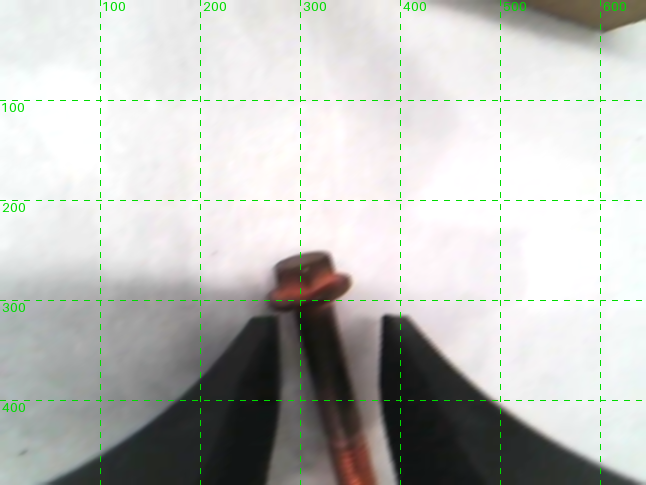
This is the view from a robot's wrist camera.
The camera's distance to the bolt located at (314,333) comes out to 11.2 centimetres.
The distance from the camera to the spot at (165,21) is 10.9 centimetres.
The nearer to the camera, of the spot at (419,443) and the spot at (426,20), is the spot at (419,443).
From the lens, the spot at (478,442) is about 6.8 centimetres away.
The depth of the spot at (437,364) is 9.2 centimetres.
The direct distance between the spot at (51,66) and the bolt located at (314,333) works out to 7.7 centimetres.
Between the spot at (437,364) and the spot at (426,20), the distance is 9.5 centimetres.
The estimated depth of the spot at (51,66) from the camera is 10.0 centimetres.
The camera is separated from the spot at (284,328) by 11.8 centimetres.
